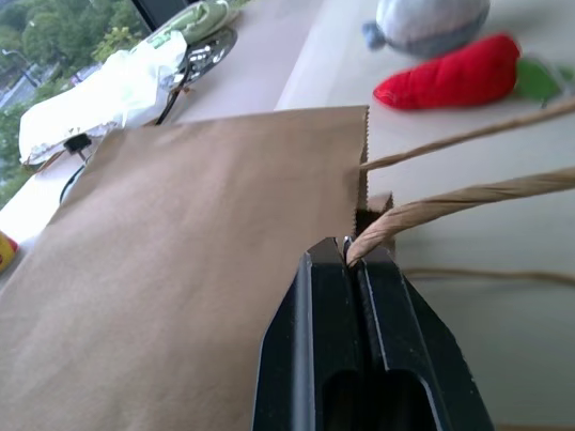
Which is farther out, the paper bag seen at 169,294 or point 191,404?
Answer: the paper bag seen at 169,294
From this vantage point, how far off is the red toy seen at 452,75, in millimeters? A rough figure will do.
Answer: about 263 mm
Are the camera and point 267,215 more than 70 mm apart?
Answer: yep
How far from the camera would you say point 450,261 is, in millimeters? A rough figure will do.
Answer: about 186 mm
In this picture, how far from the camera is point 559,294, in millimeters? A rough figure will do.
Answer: about 155 mm
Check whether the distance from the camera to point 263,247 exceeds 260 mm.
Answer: nope
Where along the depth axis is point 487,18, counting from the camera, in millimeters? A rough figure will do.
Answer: about 328 mm
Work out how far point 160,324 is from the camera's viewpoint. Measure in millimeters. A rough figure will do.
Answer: about 129 mm
